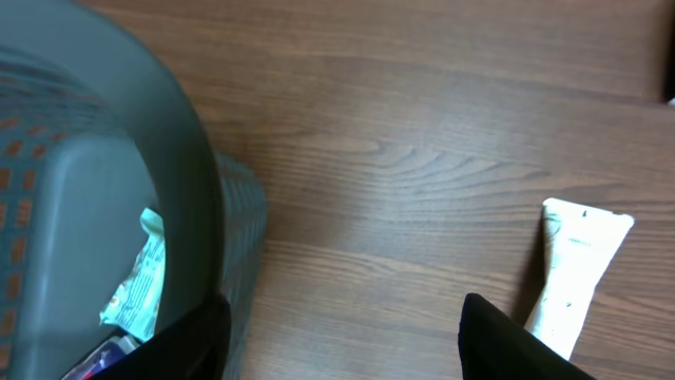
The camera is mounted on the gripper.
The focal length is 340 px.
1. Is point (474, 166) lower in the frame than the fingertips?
No
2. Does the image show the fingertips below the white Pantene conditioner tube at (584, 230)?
Yes
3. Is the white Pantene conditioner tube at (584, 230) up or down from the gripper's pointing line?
Down
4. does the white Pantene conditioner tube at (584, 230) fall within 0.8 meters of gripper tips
Yes
